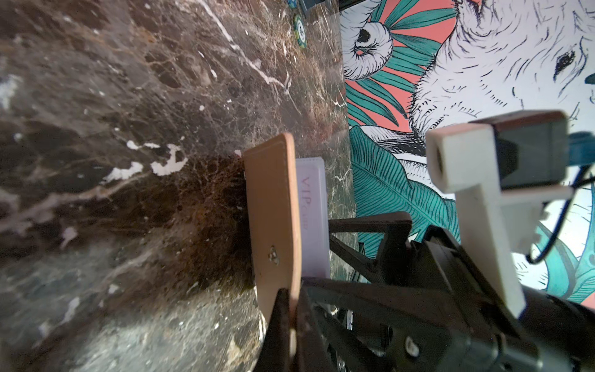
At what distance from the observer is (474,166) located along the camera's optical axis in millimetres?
98

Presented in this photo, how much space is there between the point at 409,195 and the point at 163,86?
2.177ft

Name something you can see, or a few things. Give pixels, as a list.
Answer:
- white card lettered VIP (312, 210)

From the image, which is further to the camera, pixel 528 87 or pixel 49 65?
pixel 528 87

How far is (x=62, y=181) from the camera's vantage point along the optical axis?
0.08 metres

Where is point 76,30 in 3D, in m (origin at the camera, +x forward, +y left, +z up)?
(0.082, 0.085, 0.055)

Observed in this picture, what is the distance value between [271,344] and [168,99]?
0.12 meters

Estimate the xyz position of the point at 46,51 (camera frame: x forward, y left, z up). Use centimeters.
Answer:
(7.5, 8.8, 4.3)

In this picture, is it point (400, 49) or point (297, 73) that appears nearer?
point (297, 73)

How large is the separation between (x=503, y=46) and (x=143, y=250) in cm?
79.6

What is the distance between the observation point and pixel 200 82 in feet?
0.45

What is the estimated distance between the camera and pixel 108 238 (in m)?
0.09

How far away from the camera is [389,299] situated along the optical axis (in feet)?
0.33

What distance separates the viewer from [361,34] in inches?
25.65

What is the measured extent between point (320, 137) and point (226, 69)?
221 millimetres

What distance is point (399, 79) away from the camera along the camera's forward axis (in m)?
0.61

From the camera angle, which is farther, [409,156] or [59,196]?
[409,156]

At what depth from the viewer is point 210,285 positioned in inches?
5.12
